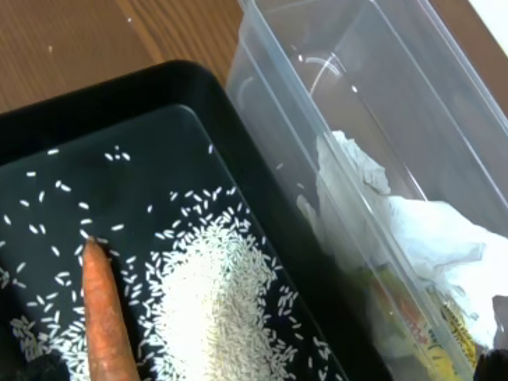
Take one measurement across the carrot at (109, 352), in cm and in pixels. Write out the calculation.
Real size ≈ 2.2 cm
Edges: (89, 356), (130, 349)
Size in the image = sqrt((130 - 89)^2 + (356 - 349)^2) = 42 px
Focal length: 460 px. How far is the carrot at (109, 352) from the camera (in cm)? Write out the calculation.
Depth = focal length * real size / size in the image = 460 * 2.2 / 42 = 24.1 cm
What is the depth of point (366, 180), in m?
0.332
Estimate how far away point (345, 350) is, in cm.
30.6
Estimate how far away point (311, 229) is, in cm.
31.9
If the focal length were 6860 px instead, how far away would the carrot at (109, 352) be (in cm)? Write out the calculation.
Depth = focal length * real size / size in the image = 6860 * 2.2 / 42 = 359.3 cm
